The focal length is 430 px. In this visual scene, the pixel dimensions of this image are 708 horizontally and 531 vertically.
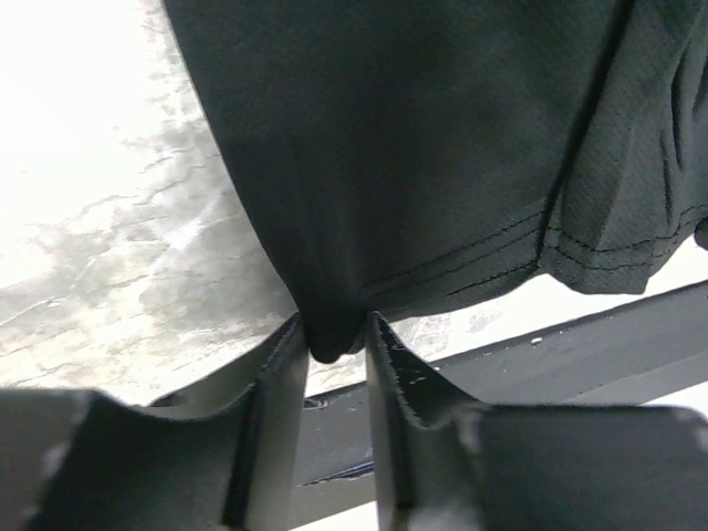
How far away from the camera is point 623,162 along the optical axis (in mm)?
118

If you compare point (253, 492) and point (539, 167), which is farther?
point (539, 167)

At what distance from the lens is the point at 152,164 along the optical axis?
102 mm

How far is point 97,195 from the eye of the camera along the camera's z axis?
4.04 inches

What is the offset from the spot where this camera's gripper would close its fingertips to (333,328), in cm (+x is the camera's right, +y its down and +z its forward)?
(-0.1, 0.3, 0.0)

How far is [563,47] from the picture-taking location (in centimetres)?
10.5

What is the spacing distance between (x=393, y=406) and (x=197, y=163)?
0.07m

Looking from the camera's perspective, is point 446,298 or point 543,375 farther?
point 543,375

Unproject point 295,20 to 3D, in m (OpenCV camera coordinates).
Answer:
(-0.011, -0.051, 0.088)

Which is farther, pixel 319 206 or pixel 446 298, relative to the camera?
pixel 446 298

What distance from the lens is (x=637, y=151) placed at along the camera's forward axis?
11.8cm

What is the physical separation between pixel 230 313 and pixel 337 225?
0.05 meters

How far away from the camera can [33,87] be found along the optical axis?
85 mm

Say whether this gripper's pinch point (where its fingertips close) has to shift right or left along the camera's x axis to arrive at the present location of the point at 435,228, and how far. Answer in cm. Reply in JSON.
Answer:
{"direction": "right", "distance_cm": 3.2}

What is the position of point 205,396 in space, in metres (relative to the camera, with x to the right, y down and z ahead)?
(-0.026, 0.023, 0.076)

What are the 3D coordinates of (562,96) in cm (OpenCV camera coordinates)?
(5.6, -4.6, 11.5)

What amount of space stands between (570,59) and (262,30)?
0.249ft

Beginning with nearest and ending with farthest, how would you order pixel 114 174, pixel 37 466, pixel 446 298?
pixel 37 466, pixel 114 174, pixel 446 298

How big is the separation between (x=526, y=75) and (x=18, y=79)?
11.3 centimetres

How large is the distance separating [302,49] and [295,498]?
0.707ft

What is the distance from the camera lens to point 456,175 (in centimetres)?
12.4

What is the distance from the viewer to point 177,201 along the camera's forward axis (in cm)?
11.0

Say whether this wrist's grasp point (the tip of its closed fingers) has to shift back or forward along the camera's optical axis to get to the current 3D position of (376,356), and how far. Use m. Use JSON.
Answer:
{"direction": "back", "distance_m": 0.044}

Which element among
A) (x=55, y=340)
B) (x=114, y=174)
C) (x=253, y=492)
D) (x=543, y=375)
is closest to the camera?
(x=253, y=492)

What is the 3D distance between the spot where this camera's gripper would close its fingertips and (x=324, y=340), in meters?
0.009

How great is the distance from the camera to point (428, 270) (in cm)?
14.7

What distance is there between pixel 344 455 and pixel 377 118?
0.17 meters
